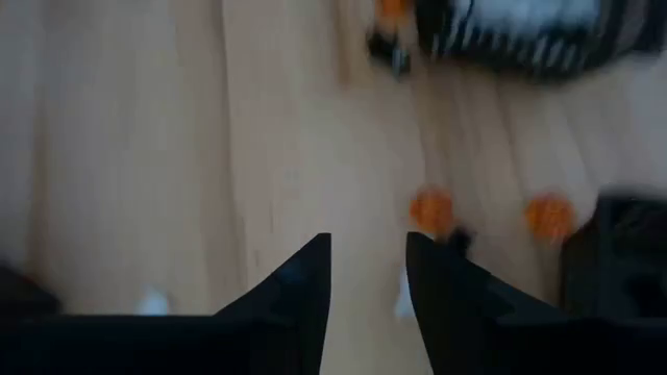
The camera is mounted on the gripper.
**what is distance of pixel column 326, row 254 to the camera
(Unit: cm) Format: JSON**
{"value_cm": 9.2}

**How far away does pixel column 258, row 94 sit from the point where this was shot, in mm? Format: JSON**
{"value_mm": 220}

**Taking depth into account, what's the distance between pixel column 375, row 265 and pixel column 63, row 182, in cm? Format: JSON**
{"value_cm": 20.5}

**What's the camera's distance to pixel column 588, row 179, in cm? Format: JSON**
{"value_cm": 18.8}

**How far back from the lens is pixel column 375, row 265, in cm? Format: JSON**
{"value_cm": 18.9}

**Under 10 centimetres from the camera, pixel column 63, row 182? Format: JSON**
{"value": false}

